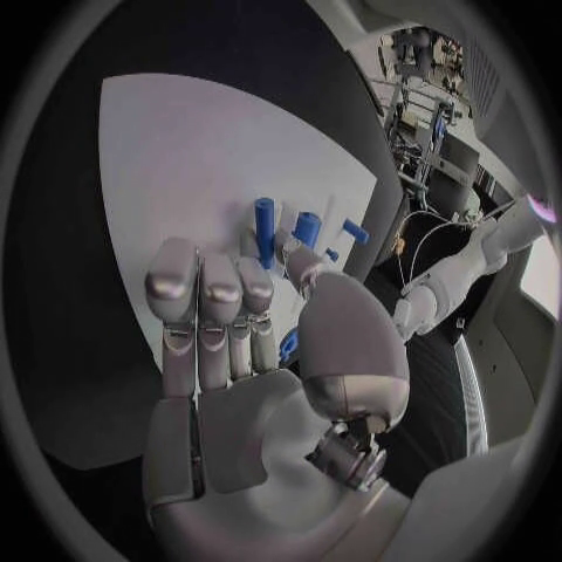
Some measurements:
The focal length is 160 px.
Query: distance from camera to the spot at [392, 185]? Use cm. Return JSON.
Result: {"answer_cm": 35.0}
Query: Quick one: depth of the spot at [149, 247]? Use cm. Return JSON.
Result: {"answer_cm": 8.7}
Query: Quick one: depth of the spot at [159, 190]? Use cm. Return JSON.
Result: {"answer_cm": 7.6}
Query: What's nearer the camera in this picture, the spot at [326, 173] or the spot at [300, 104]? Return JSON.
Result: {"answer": "spot at [300, 104]"}
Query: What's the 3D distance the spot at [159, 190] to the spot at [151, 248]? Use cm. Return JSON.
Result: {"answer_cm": 3.3}
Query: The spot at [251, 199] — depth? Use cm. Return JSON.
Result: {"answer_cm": 12.4}
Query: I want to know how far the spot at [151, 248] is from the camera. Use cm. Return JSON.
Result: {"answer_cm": 8.9}
